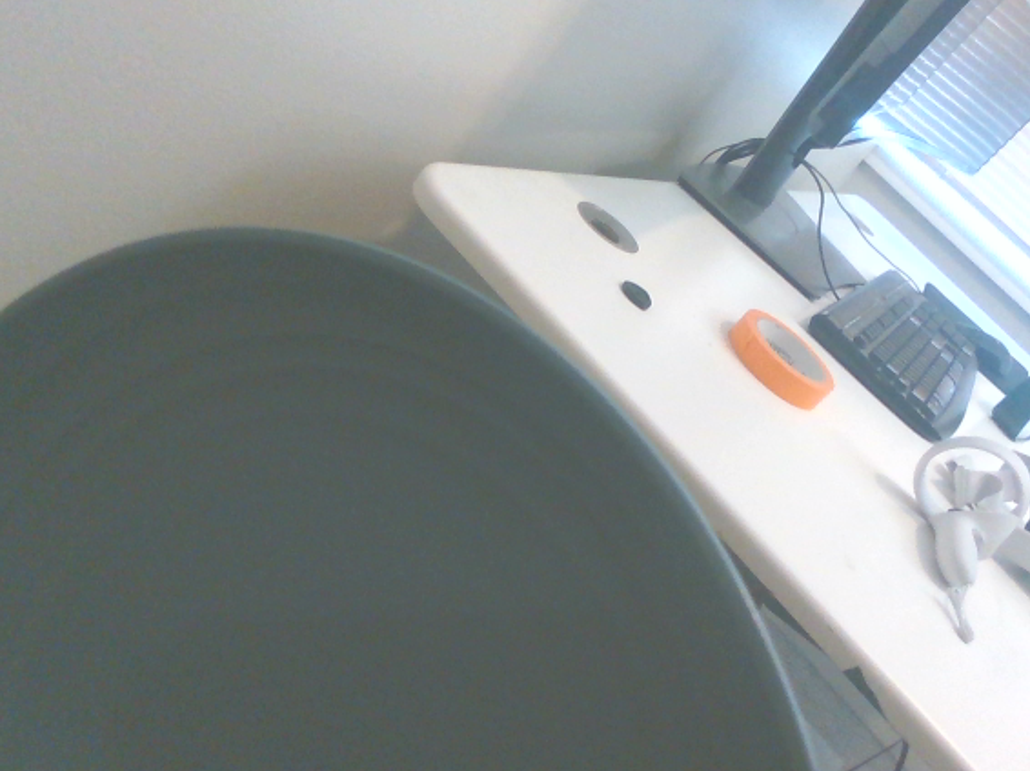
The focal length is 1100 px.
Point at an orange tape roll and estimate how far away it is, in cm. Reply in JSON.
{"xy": [785, 355], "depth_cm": 102.3}
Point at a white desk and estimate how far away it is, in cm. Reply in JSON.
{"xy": [767, 419], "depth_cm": 90.3}
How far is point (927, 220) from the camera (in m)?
2.135
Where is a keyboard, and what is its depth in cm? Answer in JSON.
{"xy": [907, 348], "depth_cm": 127.1}
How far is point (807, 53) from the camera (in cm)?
155.5
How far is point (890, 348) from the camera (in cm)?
121.9
